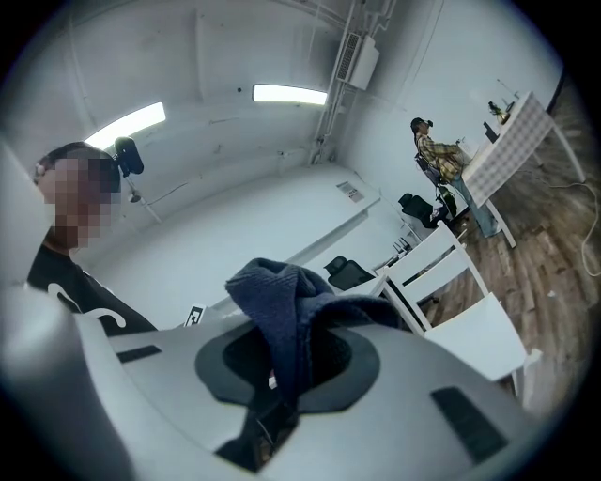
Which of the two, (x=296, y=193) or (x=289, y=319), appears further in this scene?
(x=296, y=193)

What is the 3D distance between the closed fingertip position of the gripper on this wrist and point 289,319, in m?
0.036

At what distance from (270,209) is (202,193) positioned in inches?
43.23

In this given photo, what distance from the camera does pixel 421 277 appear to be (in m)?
0.507

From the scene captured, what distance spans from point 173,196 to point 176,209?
214 mm

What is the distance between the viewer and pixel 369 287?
2.994 feet

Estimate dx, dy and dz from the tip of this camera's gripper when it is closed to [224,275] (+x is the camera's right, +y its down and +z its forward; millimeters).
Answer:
(-800, 353, 1430)

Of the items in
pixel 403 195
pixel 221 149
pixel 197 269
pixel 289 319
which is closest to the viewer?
pixel 289 319

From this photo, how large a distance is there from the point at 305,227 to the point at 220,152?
5.606 feet

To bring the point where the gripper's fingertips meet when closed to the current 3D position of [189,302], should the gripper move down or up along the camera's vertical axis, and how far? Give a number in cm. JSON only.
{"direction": "down", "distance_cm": 63.7}

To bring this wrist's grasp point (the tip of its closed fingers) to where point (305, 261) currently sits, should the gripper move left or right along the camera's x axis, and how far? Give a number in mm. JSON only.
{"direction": "right", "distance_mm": 161}

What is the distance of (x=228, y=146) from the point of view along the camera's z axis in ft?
5.867

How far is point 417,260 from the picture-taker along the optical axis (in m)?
0.514

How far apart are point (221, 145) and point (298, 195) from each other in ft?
4.751

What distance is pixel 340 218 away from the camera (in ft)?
7.464

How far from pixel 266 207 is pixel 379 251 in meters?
2.023

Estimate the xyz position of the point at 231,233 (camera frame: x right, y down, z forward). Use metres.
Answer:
(-0.844, -0.098, 1.819)

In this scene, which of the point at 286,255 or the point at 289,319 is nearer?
the point at 289,319

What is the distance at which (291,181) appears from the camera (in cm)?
254.6

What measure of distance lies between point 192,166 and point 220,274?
1570mm

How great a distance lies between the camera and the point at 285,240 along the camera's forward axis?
1899 mm

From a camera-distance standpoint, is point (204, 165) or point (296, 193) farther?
point (296, 193)

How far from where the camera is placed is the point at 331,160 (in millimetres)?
3257

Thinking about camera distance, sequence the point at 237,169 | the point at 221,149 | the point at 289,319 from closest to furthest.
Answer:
the point at 289,319 < the point at 221,149 < the point at 237,169

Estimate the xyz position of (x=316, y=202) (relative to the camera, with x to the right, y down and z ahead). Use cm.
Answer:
(38.2, -65.4, 236.8)

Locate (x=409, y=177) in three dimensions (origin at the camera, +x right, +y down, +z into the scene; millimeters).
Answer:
(2184, -1207, 2134)

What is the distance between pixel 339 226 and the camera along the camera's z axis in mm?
2218
